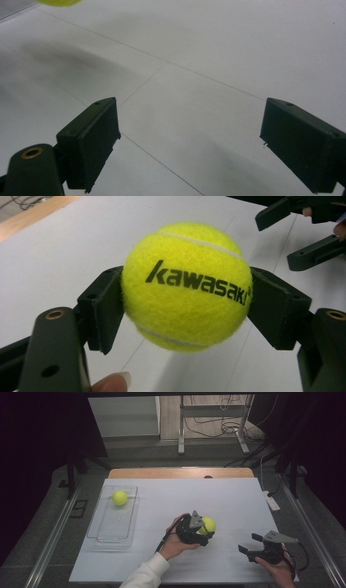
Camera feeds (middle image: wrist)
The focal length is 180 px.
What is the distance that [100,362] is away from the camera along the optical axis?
0.572 feet

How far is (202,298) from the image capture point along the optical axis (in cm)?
6.1

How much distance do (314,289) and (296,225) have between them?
0.142m

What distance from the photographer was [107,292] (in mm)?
75

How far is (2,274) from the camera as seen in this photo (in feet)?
0.802

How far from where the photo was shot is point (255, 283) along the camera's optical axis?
9.1 centimetres

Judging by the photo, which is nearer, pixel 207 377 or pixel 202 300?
pixel 202 300

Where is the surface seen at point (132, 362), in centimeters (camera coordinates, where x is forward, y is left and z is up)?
(17.4, 4.0, -6.8)

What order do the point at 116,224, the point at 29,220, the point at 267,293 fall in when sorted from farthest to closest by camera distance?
the point at 29,220 > the point at 116,224 > the point at 267,293

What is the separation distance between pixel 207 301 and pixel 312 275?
0.250 metres

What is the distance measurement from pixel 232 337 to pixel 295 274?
0.441ft

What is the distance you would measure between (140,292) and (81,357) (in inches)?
1.11

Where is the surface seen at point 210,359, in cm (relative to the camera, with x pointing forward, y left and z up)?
(17.6, -3.8, -6.5)

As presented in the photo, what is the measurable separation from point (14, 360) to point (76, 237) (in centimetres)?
27.3

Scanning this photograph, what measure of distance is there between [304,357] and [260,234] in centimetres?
26.7

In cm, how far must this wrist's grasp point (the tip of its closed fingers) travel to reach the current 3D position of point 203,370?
10.3

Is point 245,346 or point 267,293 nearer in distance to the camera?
point 267,293

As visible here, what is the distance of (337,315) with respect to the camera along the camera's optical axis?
0.226ft

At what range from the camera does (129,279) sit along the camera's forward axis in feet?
0.228

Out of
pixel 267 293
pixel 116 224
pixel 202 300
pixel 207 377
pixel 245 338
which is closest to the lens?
pixel 202 300

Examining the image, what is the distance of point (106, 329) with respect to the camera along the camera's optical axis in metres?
0.074

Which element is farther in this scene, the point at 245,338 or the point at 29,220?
the point at 29,220

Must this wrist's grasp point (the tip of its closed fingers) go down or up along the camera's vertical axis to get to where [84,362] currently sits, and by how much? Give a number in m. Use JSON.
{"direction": "down", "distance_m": 0.027}

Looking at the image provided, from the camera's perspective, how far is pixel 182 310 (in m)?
0.062

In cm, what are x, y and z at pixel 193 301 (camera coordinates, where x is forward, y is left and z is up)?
(6.1, -0.7, -0.3)

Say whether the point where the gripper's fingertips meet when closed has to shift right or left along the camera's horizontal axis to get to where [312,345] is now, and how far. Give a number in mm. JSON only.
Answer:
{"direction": "right", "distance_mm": 49}

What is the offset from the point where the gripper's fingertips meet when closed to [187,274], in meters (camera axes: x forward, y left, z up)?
(-0.047, 0.000, 0.002)
